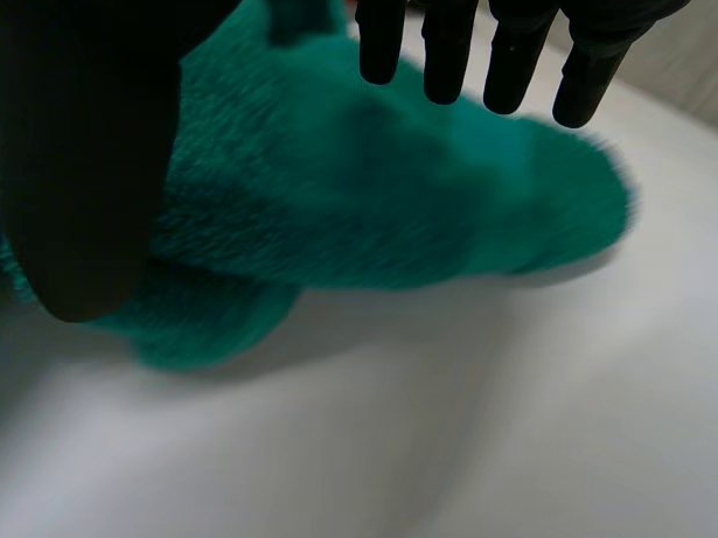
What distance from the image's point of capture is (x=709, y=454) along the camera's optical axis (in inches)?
6.00

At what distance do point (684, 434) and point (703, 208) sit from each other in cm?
22.3

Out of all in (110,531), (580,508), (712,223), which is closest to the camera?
(110,531)

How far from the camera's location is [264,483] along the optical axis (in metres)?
0.118

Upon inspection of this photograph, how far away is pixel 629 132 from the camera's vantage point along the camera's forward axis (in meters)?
0.402

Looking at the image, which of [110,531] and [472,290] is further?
[472,290]

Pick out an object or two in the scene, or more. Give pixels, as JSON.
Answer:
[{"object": "towel", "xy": [376, 200]}]

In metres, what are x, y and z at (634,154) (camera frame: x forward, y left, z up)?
(0.360, -0.218, 0.091)

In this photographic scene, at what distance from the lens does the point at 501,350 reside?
0.165m

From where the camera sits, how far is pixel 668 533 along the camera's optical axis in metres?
0.128

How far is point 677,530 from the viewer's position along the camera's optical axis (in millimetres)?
130

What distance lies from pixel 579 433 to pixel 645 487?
22mm

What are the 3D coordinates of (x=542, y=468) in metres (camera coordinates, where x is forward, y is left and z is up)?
(0.134, -0.054, -0.058)

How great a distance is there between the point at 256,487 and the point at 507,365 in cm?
9.2

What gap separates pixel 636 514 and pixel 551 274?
0.102 m

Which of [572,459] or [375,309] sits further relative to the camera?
[375,309]

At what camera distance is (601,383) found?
0.164 metres

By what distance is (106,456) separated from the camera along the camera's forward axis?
11.9cm
